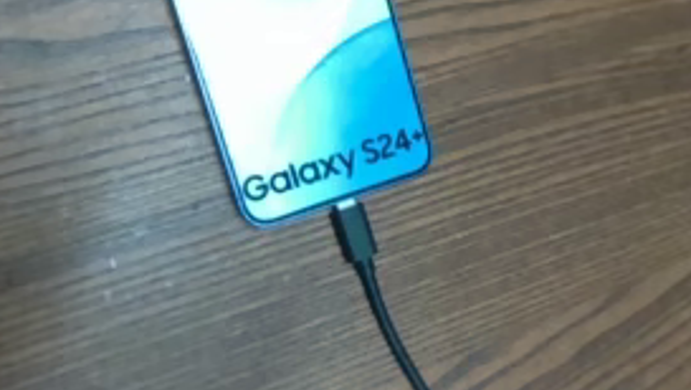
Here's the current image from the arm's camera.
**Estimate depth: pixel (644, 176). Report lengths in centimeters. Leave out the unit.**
35.0

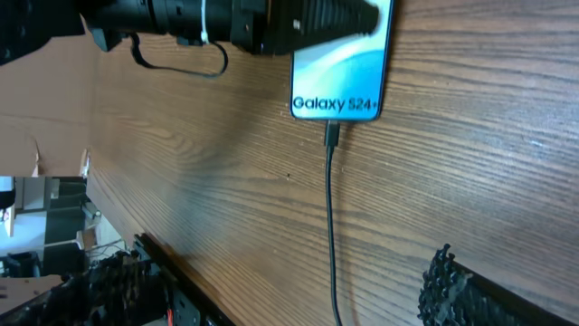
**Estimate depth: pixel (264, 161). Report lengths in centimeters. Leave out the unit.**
34.3

